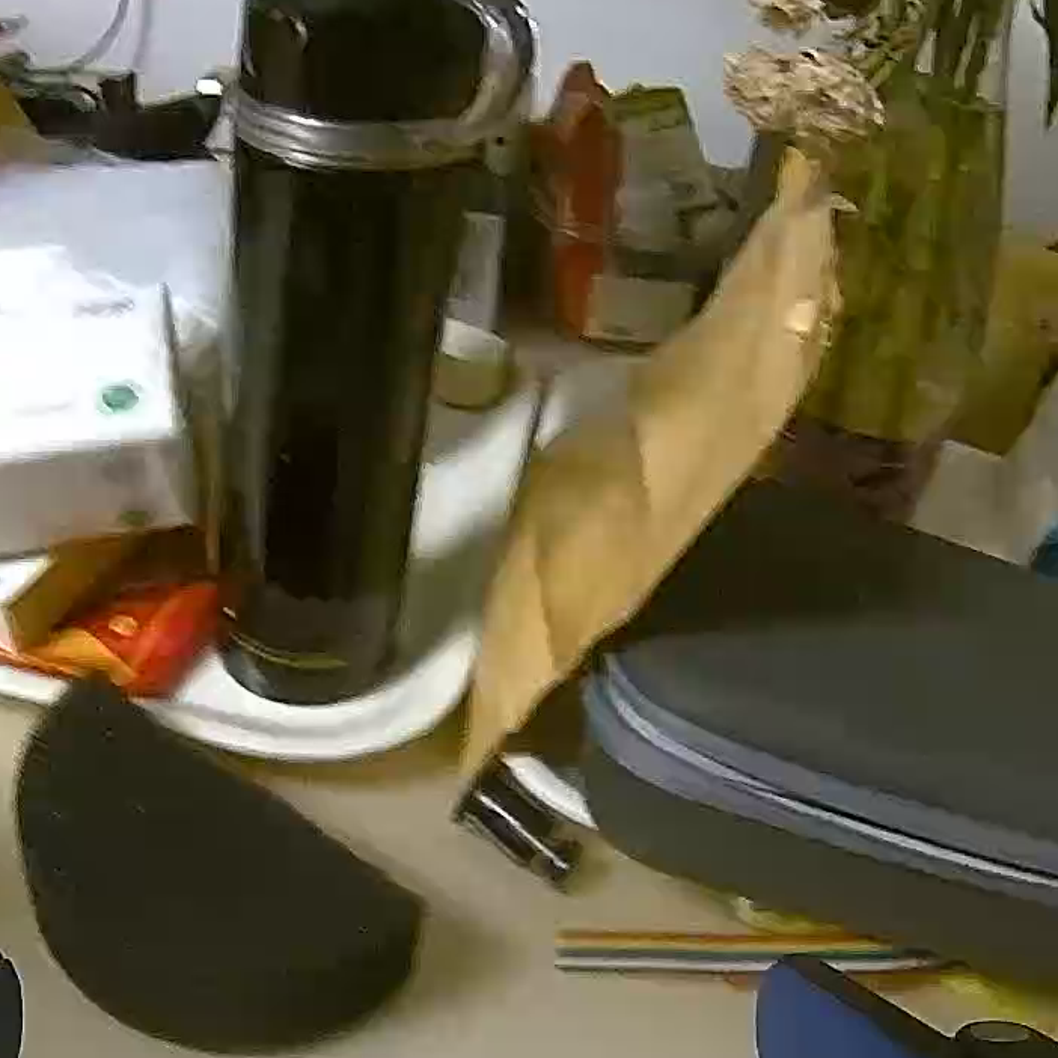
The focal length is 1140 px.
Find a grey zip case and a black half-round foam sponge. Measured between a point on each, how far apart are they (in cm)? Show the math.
Grey zip case: pixel (858, 721), depth ≈ 29.1 cm
Black half-round foam sponge: pixel (187, 897), depth ≈ 29.1 cm
Gap across the image ≈ 18.6 cm
Depth gap = 29.1 − 29.1 = 0.0 cm
Straight-line distance = √(gap across the image² + depth gap²) = √(18.6² + 0.0²) = 18.6 cm
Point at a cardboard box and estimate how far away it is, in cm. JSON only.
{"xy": [36, 428], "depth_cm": 33.8}
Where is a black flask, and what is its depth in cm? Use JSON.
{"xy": [380, 61], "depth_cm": 23.6}
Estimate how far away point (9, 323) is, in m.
0.372
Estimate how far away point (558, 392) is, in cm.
52.9
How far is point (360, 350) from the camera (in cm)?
29.7
